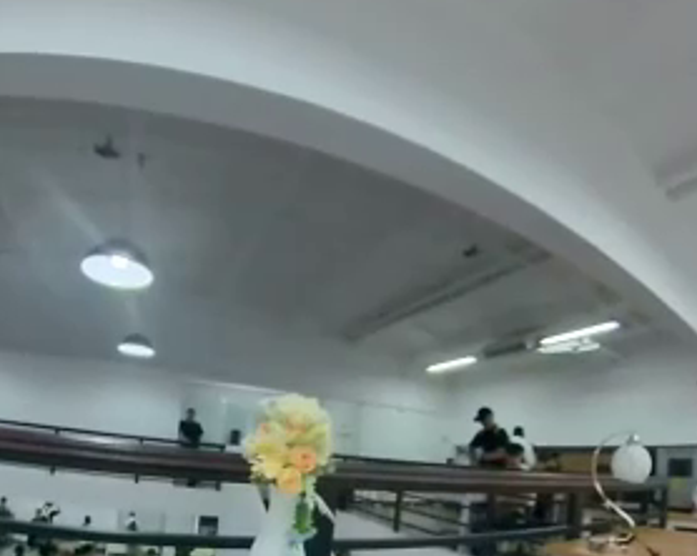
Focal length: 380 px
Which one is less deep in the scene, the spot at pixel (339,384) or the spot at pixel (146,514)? the spot at pixel (146,514)
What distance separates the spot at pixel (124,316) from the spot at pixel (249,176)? about 2.82m
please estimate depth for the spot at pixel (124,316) about 4.49m
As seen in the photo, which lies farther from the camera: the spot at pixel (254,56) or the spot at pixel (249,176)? the spot at pixel (249,176)
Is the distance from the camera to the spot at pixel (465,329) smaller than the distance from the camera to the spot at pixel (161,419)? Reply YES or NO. NO
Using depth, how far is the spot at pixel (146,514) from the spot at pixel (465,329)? about 5.65m
